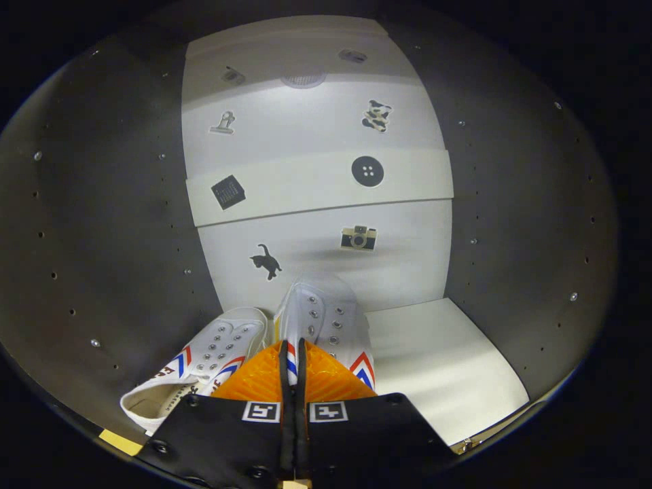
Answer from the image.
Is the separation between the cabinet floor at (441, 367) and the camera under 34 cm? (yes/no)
yes
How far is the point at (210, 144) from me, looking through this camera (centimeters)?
about 23 cm
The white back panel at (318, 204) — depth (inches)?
about 10 in
